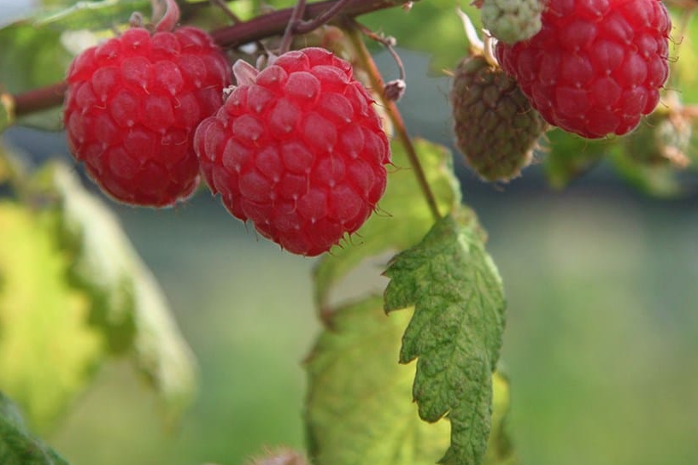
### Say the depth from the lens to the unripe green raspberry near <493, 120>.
It's roughly 18 cm from the lens.

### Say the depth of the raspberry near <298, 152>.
It's roughly 16 cm from the lens.

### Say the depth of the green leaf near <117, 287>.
It's roughly 25 cm from the lens.

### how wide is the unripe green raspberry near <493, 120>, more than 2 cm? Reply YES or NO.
NO

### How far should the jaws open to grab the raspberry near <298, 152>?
Close to 2 cm.

